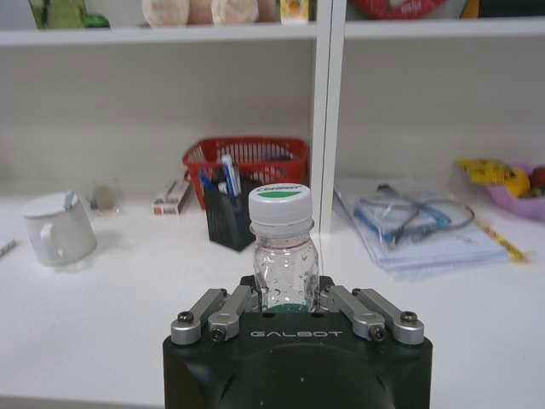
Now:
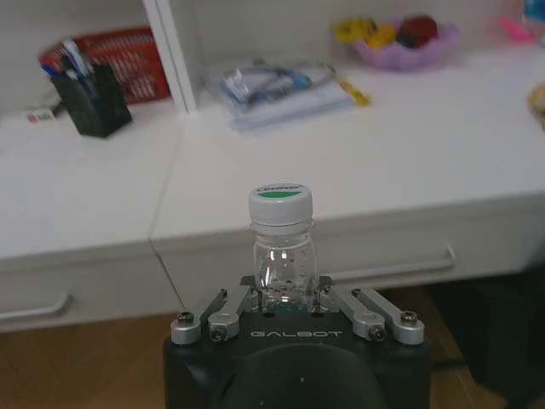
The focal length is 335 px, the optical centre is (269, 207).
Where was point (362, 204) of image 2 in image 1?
out of view
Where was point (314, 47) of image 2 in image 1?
[434, 176]
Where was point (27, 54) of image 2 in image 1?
[155, 143]
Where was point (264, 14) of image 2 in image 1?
[391, 141]
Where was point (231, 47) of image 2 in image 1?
[350, 164]
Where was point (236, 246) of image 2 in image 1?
out of view
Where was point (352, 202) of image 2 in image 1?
out of view
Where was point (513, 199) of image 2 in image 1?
out of view
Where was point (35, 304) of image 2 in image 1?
out of view
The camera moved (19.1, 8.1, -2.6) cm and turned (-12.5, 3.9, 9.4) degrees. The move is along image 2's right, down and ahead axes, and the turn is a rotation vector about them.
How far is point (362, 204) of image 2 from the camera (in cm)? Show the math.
In image 1: out of view, so can't triangulate
Depth ≈ 39.1 cm
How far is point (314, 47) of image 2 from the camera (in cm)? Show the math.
In image 1: (434, 176)
Lens distortion: small
Corrected for the turn = (434, 176) rotated by (12.5, -3.9, -9.4) degrees = (401, 76)
Disparity in x = 401 − 314 = 87 px
Pixels from centre = 401 − 269 = 132 px
Depth = (focal length × move right − pixels from centre × move ahead) / disparity = (335 × 19.1 − 132 × (-2.6)) / 87 = (6398.5 − (-343.2)) / 87 = 6741.7 / 87 = 77.5 cm
